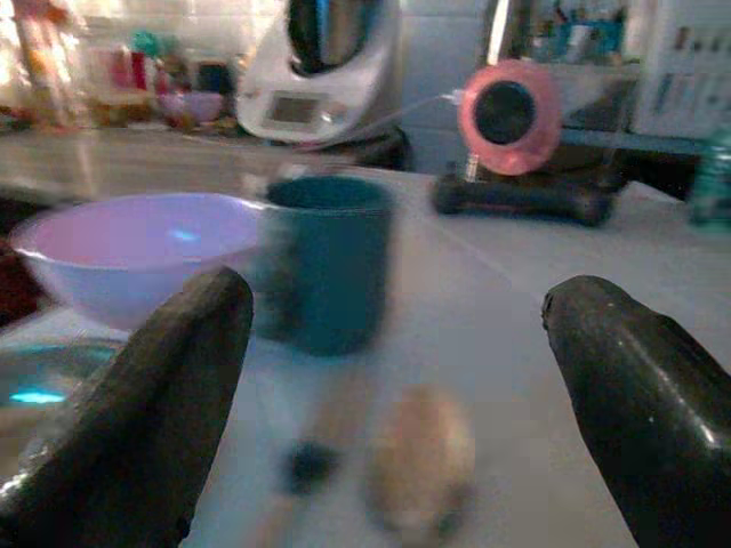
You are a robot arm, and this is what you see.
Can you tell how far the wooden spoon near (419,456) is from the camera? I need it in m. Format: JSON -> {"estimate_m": 0.196}
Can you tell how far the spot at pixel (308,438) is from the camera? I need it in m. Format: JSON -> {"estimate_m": 0.205}
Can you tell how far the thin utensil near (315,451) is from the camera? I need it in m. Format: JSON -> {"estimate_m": 0.199}
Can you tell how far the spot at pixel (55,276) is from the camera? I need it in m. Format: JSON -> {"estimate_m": 0.231}
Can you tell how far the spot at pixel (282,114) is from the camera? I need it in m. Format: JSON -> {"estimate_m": 0.841}
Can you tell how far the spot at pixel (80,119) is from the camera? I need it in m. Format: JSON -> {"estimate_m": 0.966}
